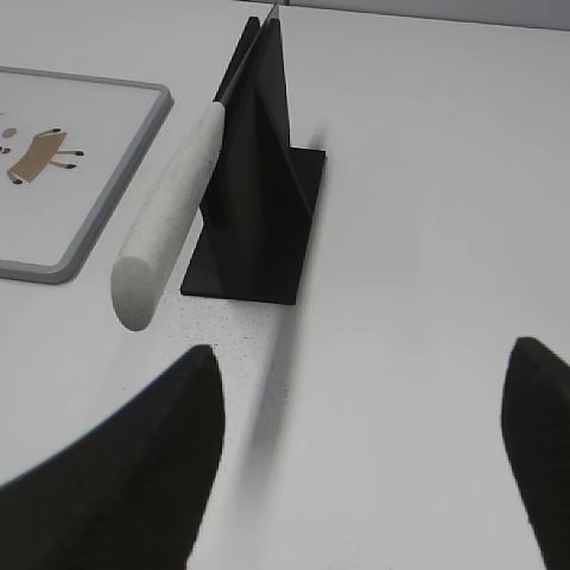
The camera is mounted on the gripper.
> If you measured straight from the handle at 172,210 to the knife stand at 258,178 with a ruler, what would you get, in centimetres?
13.6 centimetres.
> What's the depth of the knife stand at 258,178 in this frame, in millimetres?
384 millimetres.
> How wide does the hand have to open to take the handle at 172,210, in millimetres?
23 millimetres.
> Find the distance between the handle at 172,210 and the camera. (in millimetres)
253 millimetres.
